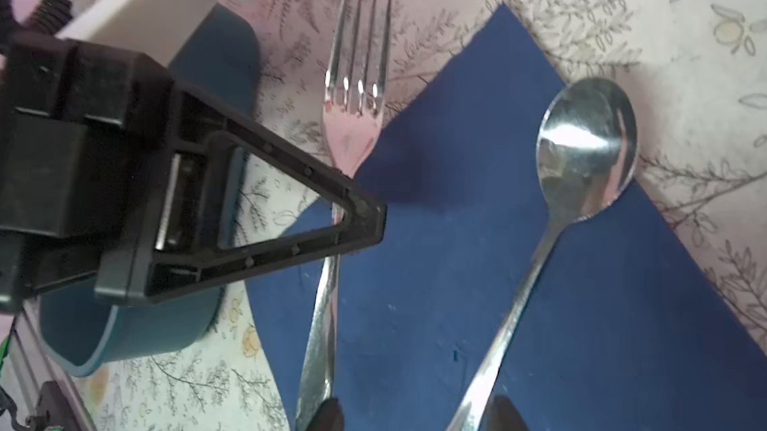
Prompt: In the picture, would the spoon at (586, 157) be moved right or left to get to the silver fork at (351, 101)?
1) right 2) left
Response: 2

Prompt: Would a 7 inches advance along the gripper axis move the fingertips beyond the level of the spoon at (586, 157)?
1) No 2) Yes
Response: 2

